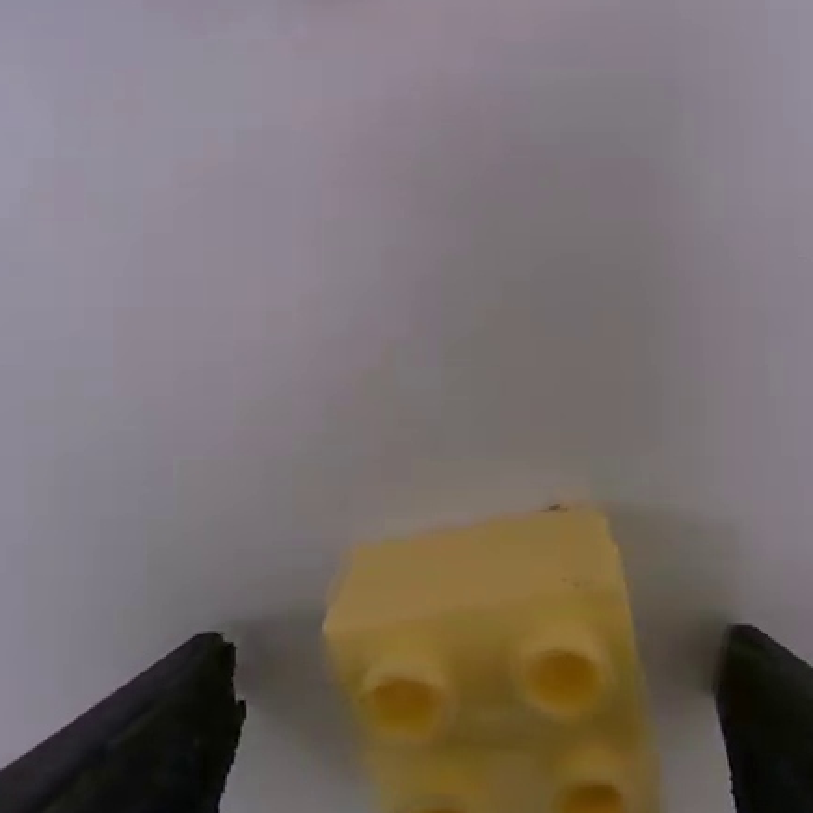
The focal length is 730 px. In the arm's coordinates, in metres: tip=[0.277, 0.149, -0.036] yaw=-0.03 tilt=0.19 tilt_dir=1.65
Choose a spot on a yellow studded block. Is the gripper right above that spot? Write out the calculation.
Yellow studded block: at (518, 666)
Spot straight below the gripper: (478, 672)
Offset right in the picture ≈ 0.005 m
Offset up in the picture ≈ 0.013 m
Picture right, in the arm's axes = (cos(yaw), sin(yaw)) = (cos(-0.03), sin(-0.03)) = (1.000, -0.030)
Picture up, in the arm's axes = (-sin(yaw), cos(yaw)) = (0.030, 1.000)
Move = offset right · picture right + offset up · picture up = 0.005 · (1.000, -0.030) + 0.013 · (0.030, 1.000) = (0.005, 0.013) m
Goal = tip + move = (0.277, 0.149) + (0.005, 0.013) = (0.282, 0.162) m
Distance to move = √(0.005² + 0.013²) = 0.014 m
Lined up (within 0.02 m)? 0.014 < 0.02, so yes
